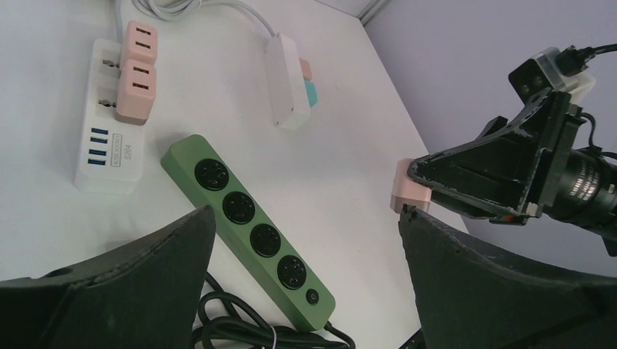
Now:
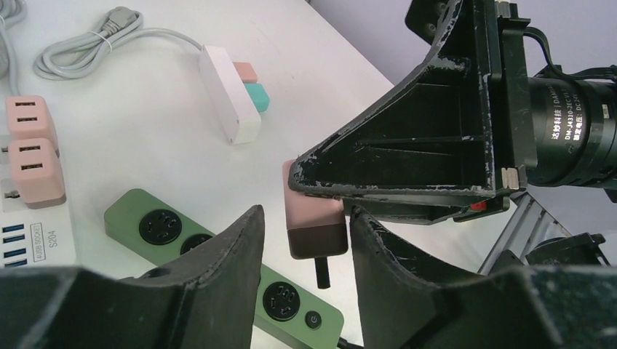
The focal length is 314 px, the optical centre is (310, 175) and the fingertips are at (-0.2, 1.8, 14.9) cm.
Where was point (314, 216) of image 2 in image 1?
[414, 194]
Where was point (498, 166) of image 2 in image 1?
[527, 201]
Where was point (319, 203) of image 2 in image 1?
[418, 188]
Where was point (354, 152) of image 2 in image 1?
[449, 166]
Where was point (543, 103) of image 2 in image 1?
[575, 170]
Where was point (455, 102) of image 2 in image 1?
[518, 155]
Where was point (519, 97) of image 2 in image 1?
[558, 165]
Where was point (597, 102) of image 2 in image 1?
[608, 181]
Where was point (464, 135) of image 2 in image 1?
[515, 178]
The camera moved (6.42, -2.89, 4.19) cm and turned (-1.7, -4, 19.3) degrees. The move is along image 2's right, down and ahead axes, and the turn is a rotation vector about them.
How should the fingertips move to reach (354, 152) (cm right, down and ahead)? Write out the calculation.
Match in image 1: (449, 166)
Lens distortion: small
With the camera's turn undone = (449, 166) rotated by (1.7, 4, -19.3) degrees = (463, 105)
Disparity in x = 463 − 354 = 109 px
Pixels from centre = 463 − 310 = 153 px
Depth = (focal length × move right − pixels from centre × move ahead) ÷ disparity = (314 × 6.42 − 153 × 4.19) ÷ 109 = (2015.88 − 641.07) ÷ 109 = 1374.81 ÷ 109 = 12.6 cm
Right of the camera = (x − centre x) × depth ÷ focal length = (354 − 310) × 12.6 ÷ 314 = 1.8 cm
Down from the camera = (y − centre y) × depth ÷ focal length = (152 − 175) × 12.6 ÷ 314 = -0.9 cm
From the fingertips = (right, down, depth) − fingertips = (1.8, -0.9, 12.6) − (-0.2, 1.8, 14.9) = (2.0, -2.7, -2.3) cm
Between the fingers? no
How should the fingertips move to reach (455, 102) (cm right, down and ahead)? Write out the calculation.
Match in image 1: (518, 155)
Lens distortion: small
With the camera's turn undone = (518, 155) rotated by (1.7, 4, -19.3) degrees = (531, 69)
Disparity in x = 531 − 455 = 76 px
Pixels from centre = 531 − 310 = 221 px
Depth = (focal length × move right − pixels from centre × move ahead) ÷ disparity = (314 × 6.42 − 221 × 4.19) ÷ 76 = (2015.88 − 925.99) ÷ 76 = 1089.89 ÷ 76 = 14.3 cm
Right of the camera = (x − centre x) × depth ÷ focal length = (455 − 310) × 14.3 ÷ 314 = 6.6 cm
Down from the camera = (y − centre y) × depth ÷ focal length = (102 − 175) × 14.3 ÷ 314 = -3.3 cm
From the fingertips = (right, down, depth) − fingertips = (6.6, -3.3, 14.3) − (-0.2, 1.8, 14.9) = (6.8, -5.1, -0.6) cm
Between the fingers? no
